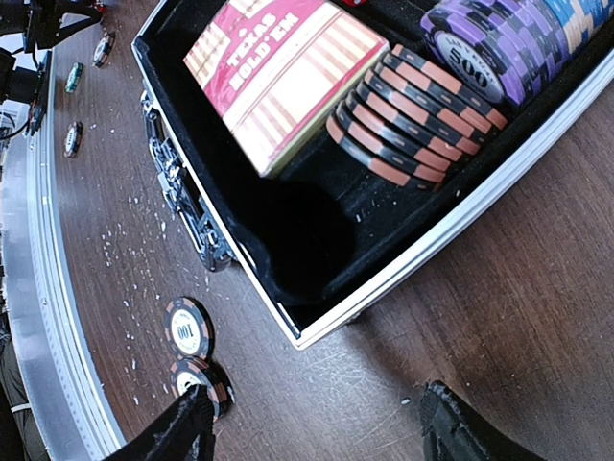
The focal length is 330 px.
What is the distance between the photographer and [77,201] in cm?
26.5

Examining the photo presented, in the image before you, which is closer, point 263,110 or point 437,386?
point 437,386

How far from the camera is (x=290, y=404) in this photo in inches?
5.33

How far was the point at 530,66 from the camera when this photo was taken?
61mm

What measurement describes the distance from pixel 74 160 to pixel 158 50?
21.1 centimetres

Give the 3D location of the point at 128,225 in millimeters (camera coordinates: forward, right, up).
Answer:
(206, -131, 2)

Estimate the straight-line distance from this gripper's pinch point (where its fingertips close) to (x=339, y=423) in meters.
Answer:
0.04

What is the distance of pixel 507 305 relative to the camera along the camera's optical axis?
0.310 feet

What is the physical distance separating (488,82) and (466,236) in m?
0.05

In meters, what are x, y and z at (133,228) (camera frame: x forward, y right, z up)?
(0.202, -0.123, 0.000)

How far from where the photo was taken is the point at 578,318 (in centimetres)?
8.1

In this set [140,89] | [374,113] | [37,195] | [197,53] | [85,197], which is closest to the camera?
[374,113]

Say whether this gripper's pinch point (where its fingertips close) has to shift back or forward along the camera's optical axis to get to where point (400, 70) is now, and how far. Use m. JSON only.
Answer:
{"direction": "back", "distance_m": 0.019}

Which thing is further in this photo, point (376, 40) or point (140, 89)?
point (140, 89)

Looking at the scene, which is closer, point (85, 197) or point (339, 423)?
point (339, 423)

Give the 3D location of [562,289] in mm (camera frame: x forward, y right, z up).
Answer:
(85, 84, -20)

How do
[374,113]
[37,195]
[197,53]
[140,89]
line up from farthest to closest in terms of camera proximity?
1. [37,195]
2. [140,89]
3. [197,53]
4. [374,113]

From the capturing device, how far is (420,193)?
9.7 cm

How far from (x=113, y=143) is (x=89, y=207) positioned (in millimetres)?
66

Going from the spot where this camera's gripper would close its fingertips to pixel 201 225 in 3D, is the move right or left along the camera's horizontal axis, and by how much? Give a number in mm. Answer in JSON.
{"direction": "left", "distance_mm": 45}

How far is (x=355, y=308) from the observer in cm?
8.8

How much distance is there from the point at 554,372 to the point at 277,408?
4.72 inches

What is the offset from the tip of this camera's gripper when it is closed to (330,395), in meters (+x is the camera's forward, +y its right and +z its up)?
(0.034, 0.006, -0.016)

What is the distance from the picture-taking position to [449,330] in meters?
0.10

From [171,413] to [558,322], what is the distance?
4.82 inches

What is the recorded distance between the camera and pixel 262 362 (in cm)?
14.4
